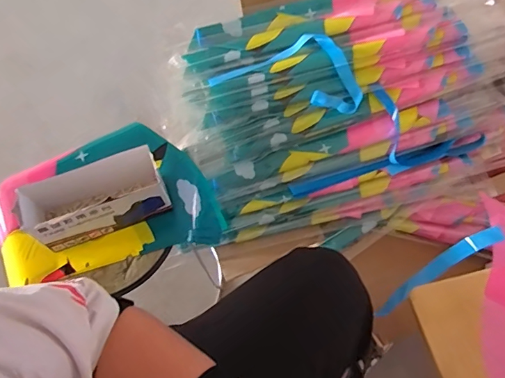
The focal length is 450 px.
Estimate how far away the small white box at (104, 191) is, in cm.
72.8
